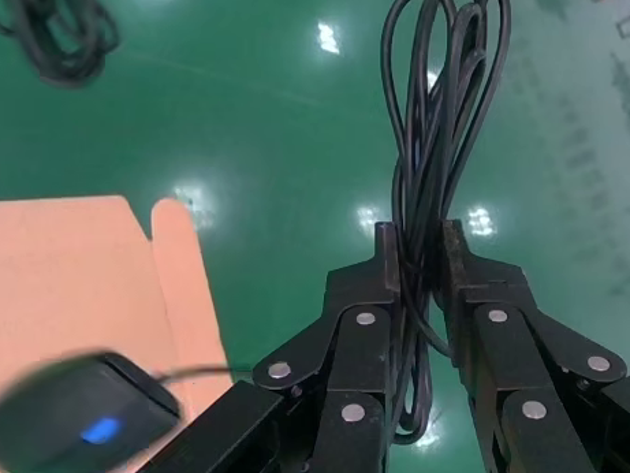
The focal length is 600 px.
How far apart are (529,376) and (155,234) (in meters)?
0.521

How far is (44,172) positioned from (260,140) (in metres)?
0.243

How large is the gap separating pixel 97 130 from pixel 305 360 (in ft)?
1.880

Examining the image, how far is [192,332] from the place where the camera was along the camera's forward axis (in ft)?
1.875

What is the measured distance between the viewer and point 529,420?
84mm

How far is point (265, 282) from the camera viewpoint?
0.675 m

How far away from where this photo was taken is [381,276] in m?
0.127

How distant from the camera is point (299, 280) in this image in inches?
27.59

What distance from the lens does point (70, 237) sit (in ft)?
1.730

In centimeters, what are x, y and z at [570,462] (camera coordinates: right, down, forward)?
(3.4, 3.0, 7.6)

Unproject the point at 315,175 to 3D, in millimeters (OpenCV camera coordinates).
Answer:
(2, -77, 761)

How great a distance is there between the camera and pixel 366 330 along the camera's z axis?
11.0 cm

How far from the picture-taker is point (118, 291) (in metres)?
0.538

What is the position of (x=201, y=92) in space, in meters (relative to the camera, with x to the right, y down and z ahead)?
(-0.127, -0.165, 0.698)

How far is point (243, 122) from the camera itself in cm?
71.7
